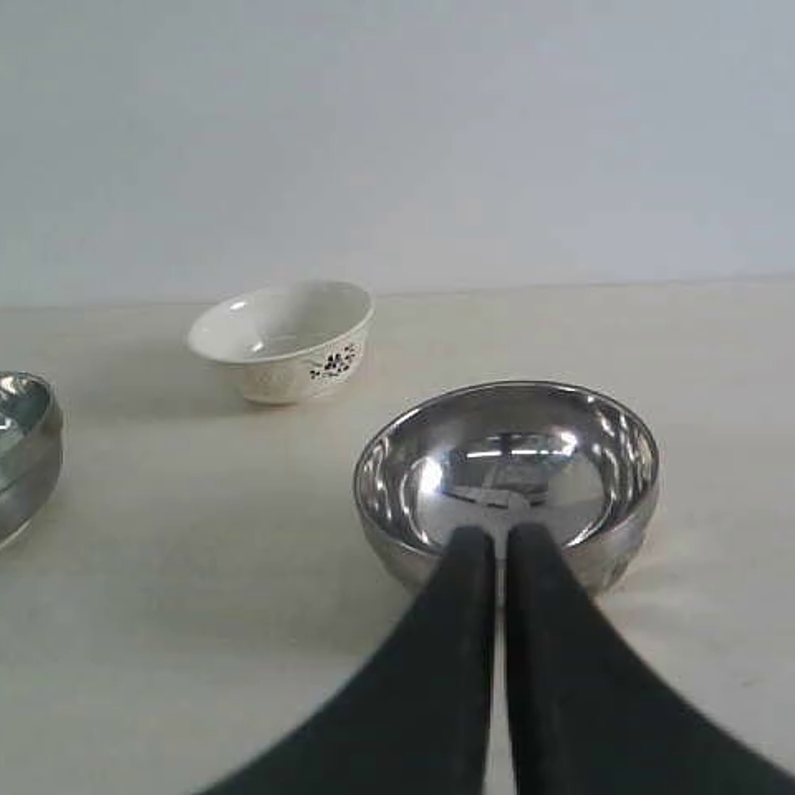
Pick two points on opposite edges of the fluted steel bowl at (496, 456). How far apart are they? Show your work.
Actual size ≈ 13.1 cm
Opposite edges: (354, 481), (656, 489)
Apparent size = √((656 − 354)² + (489 − 481)²) = 302 px
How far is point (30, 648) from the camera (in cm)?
38.7
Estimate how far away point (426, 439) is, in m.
0.403
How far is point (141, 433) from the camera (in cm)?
55.5
